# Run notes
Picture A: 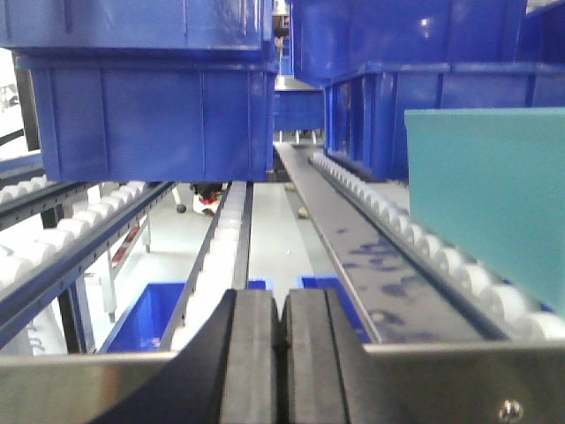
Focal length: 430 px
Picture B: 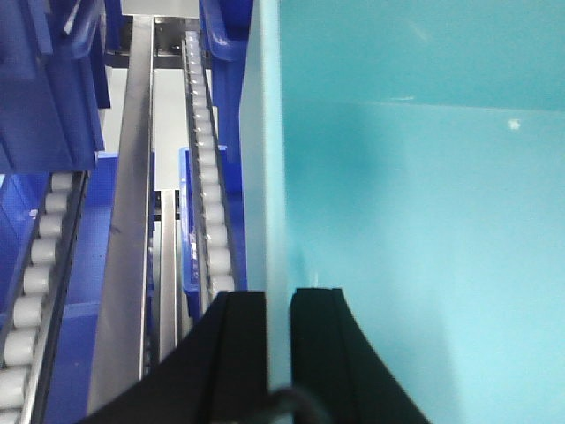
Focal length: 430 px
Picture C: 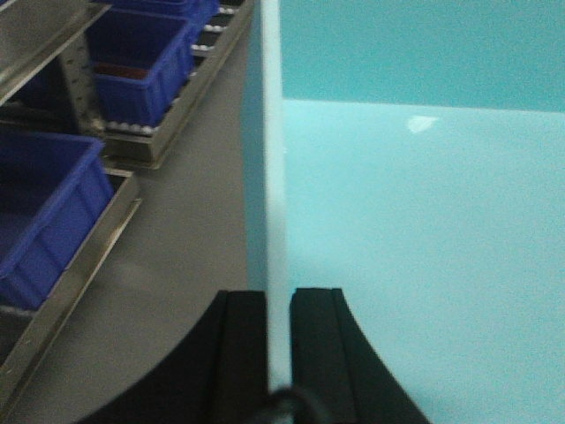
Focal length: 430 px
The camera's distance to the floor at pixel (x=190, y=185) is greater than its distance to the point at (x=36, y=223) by 37.1 cm.
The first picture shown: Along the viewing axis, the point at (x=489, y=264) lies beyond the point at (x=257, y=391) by 23.5 cm.
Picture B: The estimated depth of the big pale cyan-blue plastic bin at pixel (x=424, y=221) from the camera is 20.9 cm.
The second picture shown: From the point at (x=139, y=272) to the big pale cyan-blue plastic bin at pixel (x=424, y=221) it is 29.2 cm.
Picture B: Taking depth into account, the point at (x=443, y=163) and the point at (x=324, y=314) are 14.8 cm apart.
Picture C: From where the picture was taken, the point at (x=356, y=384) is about 7.7 cm away.
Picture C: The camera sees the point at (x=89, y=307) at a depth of 106.5 cm.
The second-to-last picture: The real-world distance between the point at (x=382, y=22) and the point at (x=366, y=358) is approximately 19.0 cm.
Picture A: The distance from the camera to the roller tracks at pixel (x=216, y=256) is 37.9 cm.
